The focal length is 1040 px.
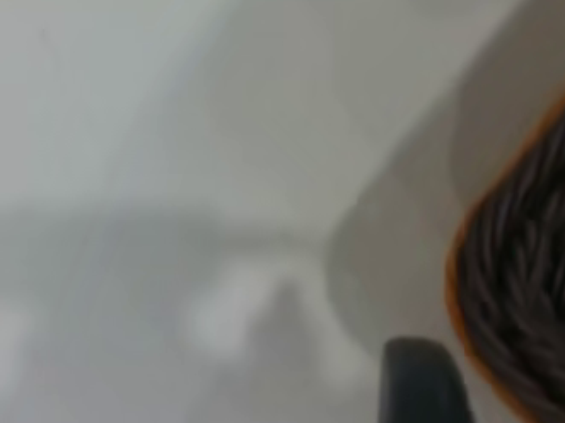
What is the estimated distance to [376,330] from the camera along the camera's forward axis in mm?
410

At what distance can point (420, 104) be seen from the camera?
0.414m

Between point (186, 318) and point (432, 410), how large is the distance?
29.8 centimetres

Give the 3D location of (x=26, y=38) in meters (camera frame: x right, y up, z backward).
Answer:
(-0.098, 0.066, -0.397)

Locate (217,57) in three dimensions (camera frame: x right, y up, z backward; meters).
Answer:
(-0.025, 0.061, -0.406)

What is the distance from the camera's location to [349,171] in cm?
41.1

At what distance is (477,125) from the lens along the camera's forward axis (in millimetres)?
416

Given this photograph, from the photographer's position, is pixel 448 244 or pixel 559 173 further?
pixel 448 244

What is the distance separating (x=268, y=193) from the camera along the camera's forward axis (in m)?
0.407

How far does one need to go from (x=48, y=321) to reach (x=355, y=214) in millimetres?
125

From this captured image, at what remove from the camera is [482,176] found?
1.360 feet

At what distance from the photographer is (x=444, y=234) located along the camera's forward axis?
414mm

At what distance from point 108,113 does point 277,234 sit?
0.081m

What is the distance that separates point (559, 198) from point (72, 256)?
18.0 cm

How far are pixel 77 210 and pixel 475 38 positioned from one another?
0.170 metres

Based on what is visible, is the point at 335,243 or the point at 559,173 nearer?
the point at 559,173

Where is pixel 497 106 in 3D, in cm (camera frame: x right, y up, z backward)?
(8.5, 4.2, -41.7)

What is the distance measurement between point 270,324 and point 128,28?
128 millimetres

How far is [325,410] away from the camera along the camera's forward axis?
40.7 centimetres

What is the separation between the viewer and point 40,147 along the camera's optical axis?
397 mm
